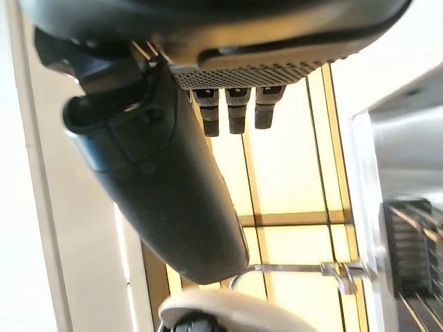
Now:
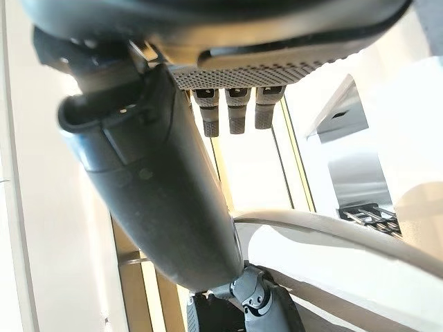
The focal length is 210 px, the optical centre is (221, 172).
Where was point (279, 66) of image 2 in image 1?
on the gripper
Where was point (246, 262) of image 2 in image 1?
hidden
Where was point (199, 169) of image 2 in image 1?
moved
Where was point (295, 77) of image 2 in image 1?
on the gripper
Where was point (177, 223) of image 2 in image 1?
on the gripper
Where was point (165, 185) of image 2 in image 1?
on the gripper
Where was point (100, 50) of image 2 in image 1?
on the gripper
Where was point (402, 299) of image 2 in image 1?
out of view
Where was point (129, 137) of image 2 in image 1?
on the gripper
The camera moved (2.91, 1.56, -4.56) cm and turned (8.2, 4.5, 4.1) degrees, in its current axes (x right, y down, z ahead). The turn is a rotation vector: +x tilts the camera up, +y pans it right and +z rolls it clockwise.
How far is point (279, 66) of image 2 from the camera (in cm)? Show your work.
In image 1: it moves with the camera, so can't triangulate
Depth ≈ 6.8 cm
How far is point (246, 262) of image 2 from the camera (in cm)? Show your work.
In image 1: hidden, so can't triangulate
Depth ≈ 17.5 cm
